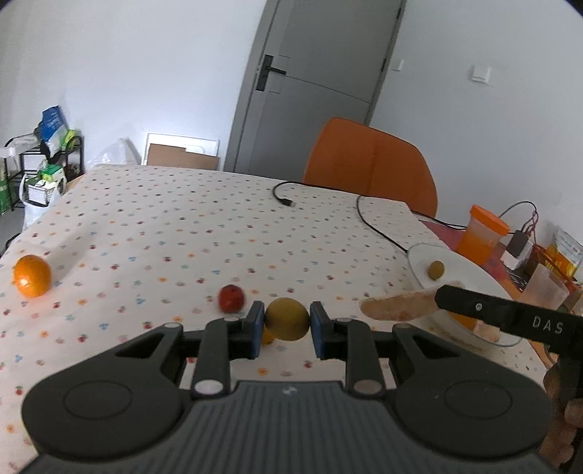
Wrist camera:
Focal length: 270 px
From the viewpoint of this shot, is the surface at (400, 306) under 9.6 centimetres away? Yes or no?
no
I'd like the distance from the camera to the surface at (258, 255). Report lengths in centimeters. Digits only.
31.0
Depth estimate for the surface at (451, 44), please. Report lengths in centimeters. Digits only.
92.6
The surface at (174, 243) nearer to the lens than the surface at (184, 66)? Yes or no?
yes
At what distance from the camera does the surface at (485, 145) appear in centimeters? Digits only.
84.7
So how far away from us is the surface at (108, 60) in this picture in centimeters? Digits only.
107.5
The surface at (451, 44) is how far from the surface at (400, 306) in centimeters? Digits only.
149.4
